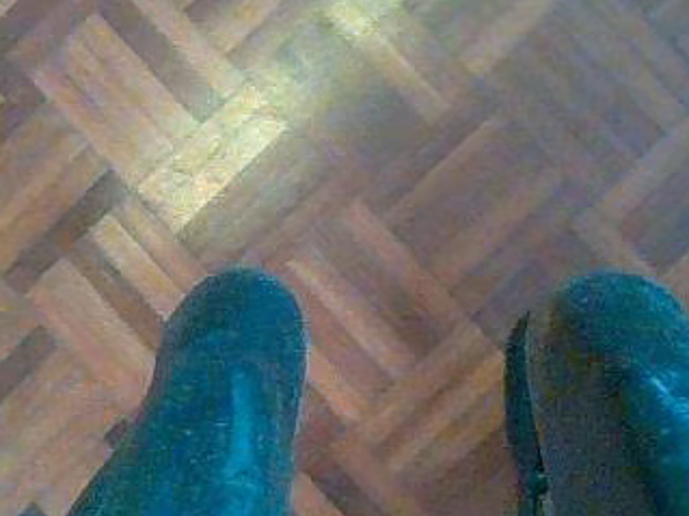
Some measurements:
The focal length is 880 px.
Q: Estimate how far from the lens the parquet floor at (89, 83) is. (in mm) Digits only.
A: 685
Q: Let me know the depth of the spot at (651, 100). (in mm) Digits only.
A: 645
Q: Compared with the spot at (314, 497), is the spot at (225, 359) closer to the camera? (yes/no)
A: yes
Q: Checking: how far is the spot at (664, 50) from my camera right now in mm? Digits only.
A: 645
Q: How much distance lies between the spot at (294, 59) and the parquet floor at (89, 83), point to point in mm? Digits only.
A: 163
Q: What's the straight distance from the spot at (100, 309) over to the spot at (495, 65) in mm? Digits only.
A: 356
